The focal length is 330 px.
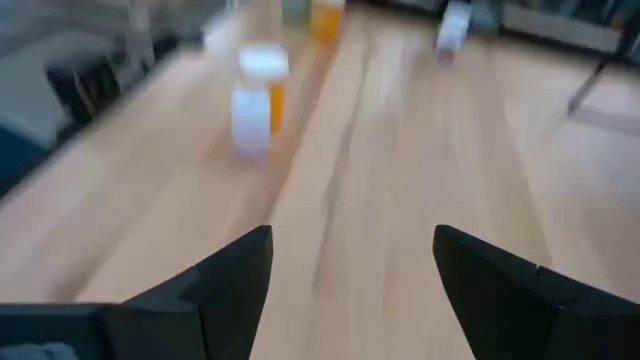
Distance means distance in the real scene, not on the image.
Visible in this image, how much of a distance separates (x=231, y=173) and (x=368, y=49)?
0.308 meters

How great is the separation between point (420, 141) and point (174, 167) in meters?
0.243

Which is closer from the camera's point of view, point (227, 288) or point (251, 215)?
point (227, 288)

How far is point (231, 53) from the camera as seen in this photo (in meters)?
0.410

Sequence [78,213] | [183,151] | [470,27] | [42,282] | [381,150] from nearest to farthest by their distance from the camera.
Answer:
[42,282] < [78,213] < [183,151] < [381,150] < [470,27]

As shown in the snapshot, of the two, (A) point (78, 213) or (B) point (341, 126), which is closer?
(A) point (78, 213)

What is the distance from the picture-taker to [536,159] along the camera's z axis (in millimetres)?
356

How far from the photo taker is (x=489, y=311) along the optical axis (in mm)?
76

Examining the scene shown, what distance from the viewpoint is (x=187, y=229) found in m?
0.235

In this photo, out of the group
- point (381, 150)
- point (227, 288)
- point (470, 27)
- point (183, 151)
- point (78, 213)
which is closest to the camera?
point (227, 288)

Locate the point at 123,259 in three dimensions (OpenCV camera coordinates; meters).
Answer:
(-0.132, 0.052, 0.214)

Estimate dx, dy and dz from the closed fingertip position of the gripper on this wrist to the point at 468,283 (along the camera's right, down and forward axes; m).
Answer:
(0.028, 0.008, -0.025)

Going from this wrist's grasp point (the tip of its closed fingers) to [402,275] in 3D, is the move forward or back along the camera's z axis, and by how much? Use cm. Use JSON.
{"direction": "forward", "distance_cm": 12.7}

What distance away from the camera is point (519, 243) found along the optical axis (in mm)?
272

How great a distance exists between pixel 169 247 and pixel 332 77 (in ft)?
0.923

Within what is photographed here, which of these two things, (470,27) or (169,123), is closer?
(169,123)

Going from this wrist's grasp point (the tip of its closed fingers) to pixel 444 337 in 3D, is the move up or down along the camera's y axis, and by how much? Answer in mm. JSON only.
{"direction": "down", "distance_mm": 84}

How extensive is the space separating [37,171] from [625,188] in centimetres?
55.6

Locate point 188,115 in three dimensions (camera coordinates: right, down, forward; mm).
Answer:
(-132, -65, 319)

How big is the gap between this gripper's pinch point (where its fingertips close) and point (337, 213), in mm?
157

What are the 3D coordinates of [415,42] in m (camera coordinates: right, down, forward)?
(0.150, -0.223, 0.516)

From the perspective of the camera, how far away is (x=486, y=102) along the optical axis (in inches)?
16.59

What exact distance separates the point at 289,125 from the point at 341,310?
19.1 cm

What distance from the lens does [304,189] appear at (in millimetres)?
277

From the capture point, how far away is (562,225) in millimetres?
294

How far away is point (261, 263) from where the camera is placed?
0.297 feet

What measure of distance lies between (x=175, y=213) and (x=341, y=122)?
7.48 inches
